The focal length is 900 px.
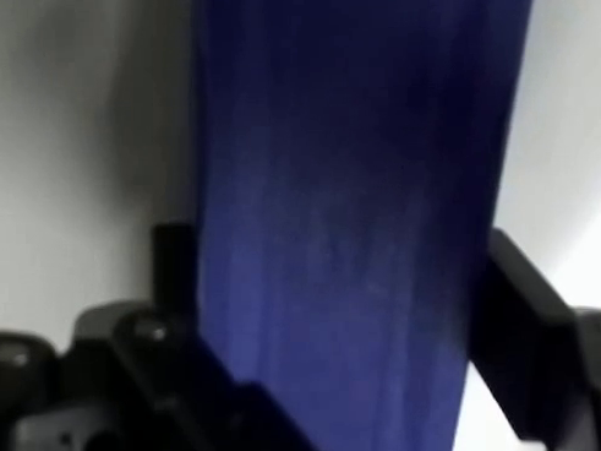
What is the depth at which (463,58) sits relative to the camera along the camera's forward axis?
139 mm

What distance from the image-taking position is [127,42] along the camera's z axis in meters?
0.166

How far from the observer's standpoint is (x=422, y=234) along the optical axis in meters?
0.151

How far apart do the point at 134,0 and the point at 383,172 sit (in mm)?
58

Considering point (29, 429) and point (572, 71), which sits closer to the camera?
point (29, 429)

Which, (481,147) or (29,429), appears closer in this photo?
(29,429)

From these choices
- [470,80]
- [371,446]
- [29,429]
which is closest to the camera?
[29,429]

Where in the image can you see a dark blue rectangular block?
(367, 88)

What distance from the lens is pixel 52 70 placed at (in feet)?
0.547

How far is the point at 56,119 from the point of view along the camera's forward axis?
0.564 feet

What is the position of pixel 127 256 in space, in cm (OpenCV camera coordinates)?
(-3.7, 0.7, 18.9)

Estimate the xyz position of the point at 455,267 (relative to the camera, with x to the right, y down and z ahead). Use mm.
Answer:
(25, 7, 154)

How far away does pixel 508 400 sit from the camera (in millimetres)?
151

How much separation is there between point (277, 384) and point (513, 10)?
7.3cm

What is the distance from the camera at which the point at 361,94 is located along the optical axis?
0.458 feet

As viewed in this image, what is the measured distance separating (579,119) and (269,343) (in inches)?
3.15

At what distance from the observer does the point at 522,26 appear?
0.139m

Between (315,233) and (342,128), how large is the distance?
0.72 inches
